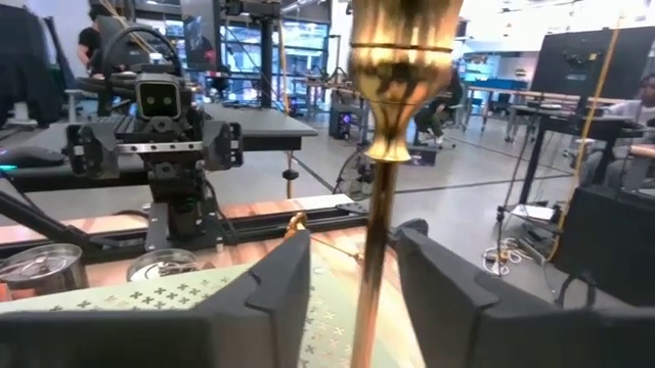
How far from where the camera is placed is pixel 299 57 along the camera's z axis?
17.530 feet

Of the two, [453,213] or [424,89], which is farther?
[453,213]

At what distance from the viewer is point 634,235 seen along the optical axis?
1.756 meters

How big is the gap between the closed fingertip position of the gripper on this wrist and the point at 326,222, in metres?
0.603

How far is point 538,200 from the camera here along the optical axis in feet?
10.323

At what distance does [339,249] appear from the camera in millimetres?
630

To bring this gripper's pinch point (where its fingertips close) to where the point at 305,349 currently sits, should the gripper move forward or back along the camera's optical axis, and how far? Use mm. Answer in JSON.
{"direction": "forward", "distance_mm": 103}

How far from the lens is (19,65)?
9.742ft

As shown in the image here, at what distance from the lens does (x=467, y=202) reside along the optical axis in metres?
3.255

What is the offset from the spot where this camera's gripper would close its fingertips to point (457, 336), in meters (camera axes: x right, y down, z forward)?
(0.016, 0.012, -0.042)

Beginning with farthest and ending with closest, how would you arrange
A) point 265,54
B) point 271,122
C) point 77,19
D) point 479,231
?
1. point 77,19
2. point 479,231
3. point 265,54
4. point 271,122

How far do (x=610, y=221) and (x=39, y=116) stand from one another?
4551mm

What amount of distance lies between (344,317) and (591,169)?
9.334ft

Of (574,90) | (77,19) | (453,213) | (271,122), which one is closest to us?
(271,122)

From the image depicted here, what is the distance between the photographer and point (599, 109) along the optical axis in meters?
2.187

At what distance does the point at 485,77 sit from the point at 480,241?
386.4 centimetres

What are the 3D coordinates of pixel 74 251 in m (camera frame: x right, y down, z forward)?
(-0.310, 0.083, 0.406)

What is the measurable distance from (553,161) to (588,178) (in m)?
1.903

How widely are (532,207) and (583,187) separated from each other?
2.800 ft

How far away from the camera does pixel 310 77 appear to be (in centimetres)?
536.2

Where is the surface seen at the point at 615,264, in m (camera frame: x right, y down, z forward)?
(1.628, 0.444, 1.837)

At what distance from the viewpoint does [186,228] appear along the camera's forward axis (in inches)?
22.12

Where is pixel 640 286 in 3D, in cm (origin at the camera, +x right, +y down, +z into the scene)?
(167.6, 54.2, 174.8)

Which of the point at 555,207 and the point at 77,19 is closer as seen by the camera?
the point at 555,207

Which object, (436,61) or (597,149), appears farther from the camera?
(597,149)

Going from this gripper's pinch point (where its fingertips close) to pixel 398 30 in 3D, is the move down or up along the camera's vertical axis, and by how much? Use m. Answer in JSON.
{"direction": "up", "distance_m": 0.055}

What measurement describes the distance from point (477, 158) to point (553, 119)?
2698 mm
